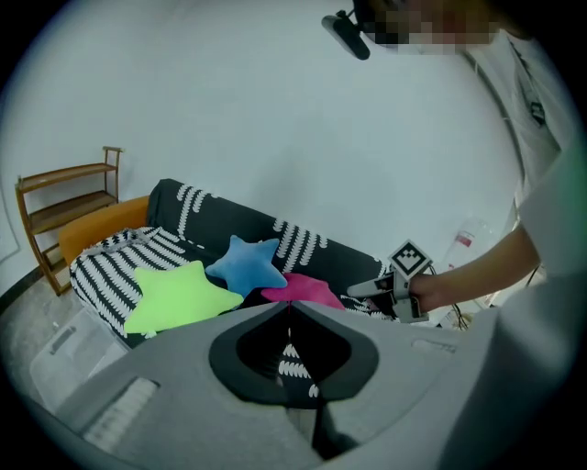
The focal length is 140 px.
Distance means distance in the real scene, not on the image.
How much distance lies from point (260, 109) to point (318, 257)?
850 mm

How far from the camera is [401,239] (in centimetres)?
81.5

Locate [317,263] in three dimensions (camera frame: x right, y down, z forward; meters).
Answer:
(0.153, 0.173, 0.761)

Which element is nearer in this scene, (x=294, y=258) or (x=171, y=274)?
(x=171, y=274)

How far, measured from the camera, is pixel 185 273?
38.5cm

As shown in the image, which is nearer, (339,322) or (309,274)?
(339,322)

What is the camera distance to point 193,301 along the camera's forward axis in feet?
1.082

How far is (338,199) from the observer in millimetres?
733

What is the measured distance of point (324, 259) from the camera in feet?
2.503

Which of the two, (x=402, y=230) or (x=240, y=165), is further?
(x=402, y=230)

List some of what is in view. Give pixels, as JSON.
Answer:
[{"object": "wooden shelf", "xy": [65, 198]}]

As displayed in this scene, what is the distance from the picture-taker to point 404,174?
0.658m

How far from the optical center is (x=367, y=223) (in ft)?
2.559

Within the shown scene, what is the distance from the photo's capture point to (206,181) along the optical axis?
702mm

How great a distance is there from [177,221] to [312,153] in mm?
843

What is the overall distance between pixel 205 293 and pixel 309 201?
2.073 feet

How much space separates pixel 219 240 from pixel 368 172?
0.897 m

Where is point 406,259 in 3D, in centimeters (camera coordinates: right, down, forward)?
(22.9, 5.2, 22.5)
